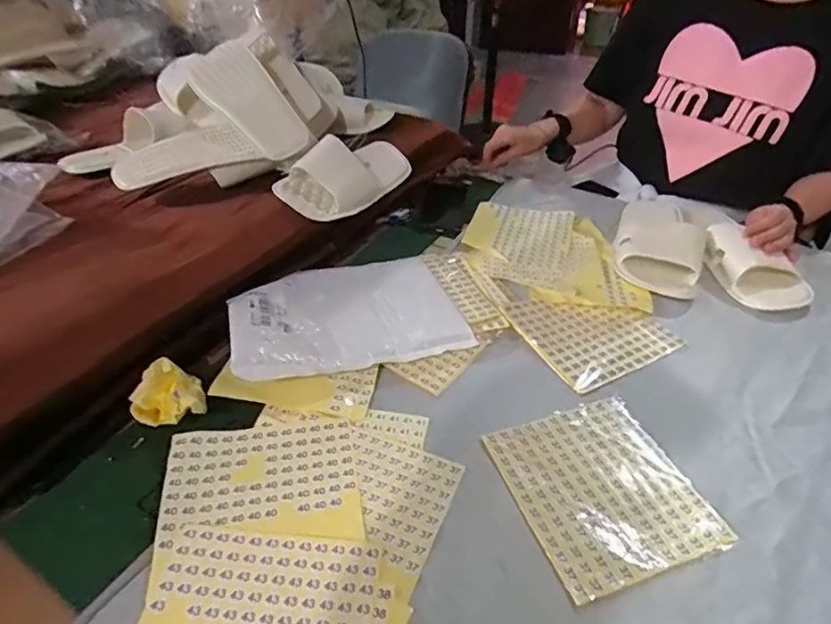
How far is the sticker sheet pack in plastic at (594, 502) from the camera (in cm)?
48.2
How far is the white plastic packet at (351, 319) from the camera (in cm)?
63.9
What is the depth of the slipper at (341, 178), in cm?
74.5
